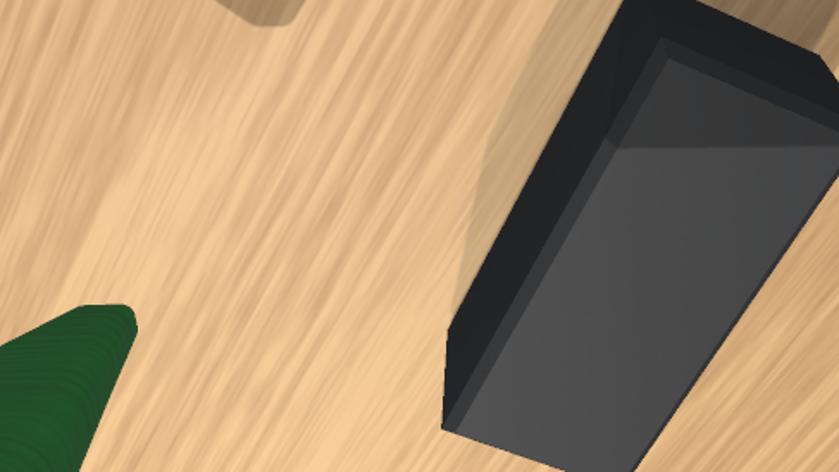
Between pixel (753, 26) and the block located at (643, 233), the end-of-arm tool is nearest to the block located at (643, 233).
